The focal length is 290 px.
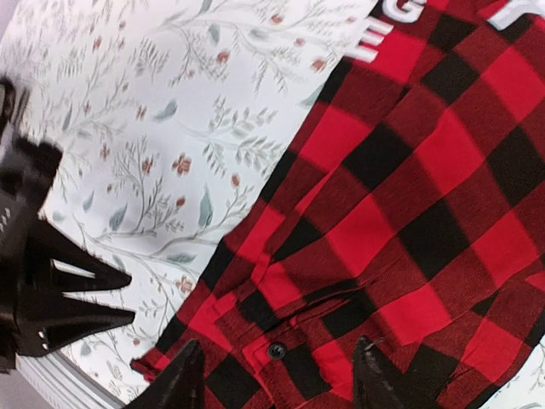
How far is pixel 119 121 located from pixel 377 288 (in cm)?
25.4

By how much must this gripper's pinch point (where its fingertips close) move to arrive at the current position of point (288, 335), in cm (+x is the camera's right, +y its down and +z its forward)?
(0.8, 3.4, 8.3)

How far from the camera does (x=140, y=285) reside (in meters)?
0.23

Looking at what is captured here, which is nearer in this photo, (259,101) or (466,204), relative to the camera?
(466,204)

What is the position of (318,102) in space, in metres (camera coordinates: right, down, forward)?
(0.029, -0.067, 0.186)

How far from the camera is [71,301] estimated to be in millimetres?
128

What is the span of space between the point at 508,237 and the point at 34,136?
0.49 m

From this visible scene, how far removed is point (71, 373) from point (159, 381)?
1.172 feet

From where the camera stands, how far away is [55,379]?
282 mm

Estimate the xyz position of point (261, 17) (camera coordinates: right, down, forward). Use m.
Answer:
(-0.011, -0.150, 0.203)

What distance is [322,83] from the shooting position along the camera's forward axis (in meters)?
0.19

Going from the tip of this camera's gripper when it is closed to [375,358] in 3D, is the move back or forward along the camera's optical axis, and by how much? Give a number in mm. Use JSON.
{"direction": "back", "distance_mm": 20}

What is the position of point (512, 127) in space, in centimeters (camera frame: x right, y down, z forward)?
(14.7, -4.7, 13.4)

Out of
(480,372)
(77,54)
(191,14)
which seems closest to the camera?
(480,372)

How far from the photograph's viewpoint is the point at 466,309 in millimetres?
155

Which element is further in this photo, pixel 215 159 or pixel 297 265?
pixel 215 159

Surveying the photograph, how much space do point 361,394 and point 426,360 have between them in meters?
0.13

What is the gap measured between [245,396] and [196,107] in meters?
0.23

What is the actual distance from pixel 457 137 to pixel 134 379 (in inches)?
13.77

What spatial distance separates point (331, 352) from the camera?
0.552 feet

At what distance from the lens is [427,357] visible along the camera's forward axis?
6.47 inches

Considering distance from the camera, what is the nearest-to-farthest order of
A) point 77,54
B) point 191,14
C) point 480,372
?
1. point 480,372
2. point 191,14
3. point 77,54

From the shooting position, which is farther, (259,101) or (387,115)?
(259,101)

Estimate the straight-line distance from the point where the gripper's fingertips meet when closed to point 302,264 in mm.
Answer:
88

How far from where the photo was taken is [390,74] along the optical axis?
166 millimetres

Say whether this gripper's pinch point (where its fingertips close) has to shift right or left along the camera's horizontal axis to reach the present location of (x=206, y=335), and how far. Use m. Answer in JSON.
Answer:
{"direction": "left", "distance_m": 0.055}

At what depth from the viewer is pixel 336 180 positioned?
6.86 inches
